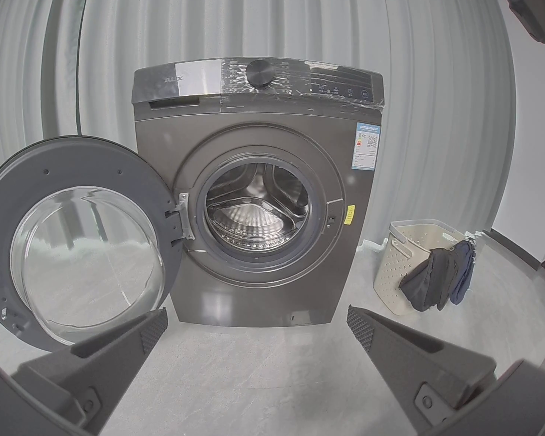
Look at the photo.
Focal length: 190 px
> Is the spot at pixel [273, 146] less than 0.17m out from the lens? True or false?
false
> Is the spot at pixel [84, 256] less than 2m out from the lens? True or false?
true
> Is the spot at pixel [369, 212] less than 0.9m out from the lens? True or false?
false
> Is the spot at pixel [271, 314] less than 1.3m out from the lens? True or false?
true
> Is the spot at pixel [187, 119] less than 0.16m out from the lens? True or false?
false
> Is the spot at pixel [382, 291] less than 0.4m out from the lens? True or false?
false
